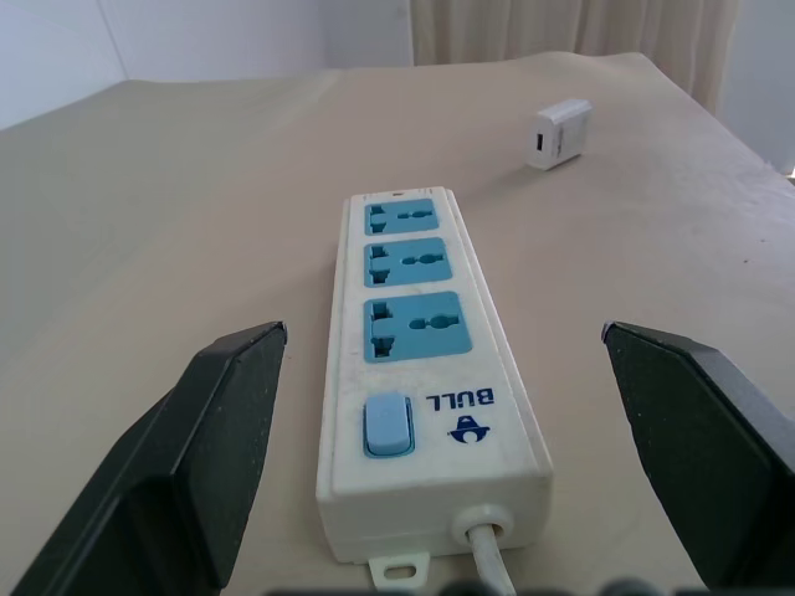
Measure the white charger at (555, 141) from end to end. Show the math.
Real size ≈ 4.6 cm
Edges: (550, 168), (565, 101)
Apparent size = sqrt((565 - 550)^2 + (168 - 101)^2) = 69 px
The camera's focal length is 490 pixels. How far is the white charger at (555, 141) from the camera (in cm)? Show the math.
Depth = focal length * real size / apparent size = 490 * 4.6 / 69 = 32.7 cm
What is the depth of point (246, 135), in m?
0.447
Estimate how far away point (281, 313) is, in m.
0.222
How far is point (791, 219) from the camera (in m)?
0.249
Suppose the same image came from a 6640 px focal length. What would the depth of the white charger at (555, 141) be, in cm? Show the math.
Depth = focal length * real size / apparent size = 6640 * 4.6 / 69 = 442.7 cm
